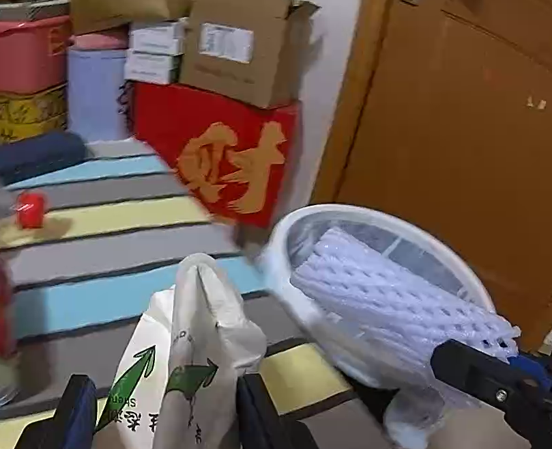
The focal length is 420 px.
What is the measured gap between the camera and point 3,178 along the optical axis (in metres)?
0.347

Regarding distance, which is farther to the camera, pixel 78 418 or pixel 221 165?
pixel 221 165

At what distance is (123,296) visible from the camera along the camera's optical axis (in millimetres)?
272

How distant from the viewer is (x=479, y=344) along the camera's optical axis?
16.9cm

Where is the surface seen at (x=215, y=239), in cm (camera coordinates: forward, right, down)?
(36.2, -5.3, 1.3)

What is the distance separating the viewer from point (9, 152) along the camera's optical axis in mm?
362

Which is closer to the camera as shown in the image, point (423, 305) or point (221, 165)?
point (423, 305)

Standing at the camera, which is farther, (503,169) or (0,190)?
(503,169)

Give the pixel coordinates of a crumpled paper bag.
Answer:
[188, 399]

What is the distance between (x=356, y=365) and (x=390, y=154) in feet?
2.717

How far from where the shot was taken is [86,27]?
87.9 centimetres

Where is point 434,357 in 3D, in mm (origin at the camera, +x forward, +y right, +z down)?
(172, 74, 55)

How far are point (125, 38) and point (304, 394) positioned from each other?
0.935 meters

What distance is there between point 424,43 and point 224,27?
1.519 feet

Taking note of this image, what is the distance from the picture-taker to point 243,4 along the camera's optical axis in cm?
80.2

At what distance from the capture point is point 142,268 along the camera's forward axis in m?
0.303

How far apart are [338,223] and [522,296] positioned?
95.1 cm

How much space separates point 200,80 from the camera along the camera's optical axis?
915 millimetres
